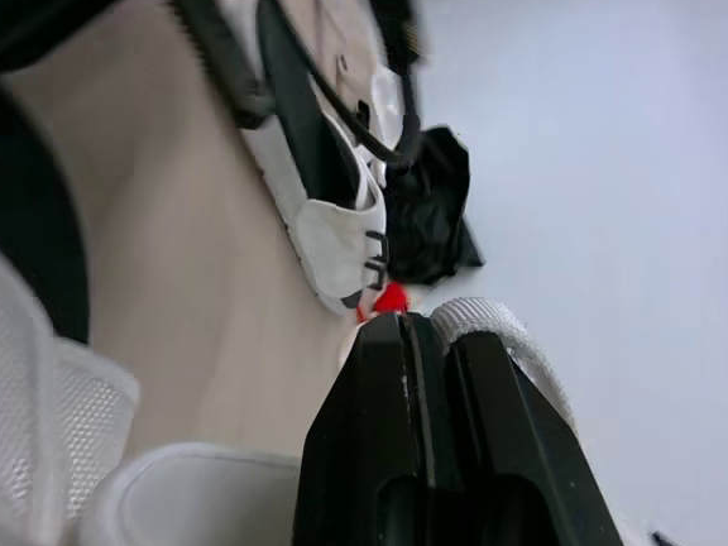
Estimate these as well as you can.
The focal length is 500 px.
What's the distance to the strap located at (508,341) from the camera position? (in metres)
about 0.080 metres

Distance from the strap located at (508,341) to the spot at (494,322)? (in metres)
about 0.004 metres

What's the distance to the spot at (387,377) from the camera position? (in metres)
about 0.067 metres

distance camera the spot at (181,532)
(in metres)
about 0.074 metres

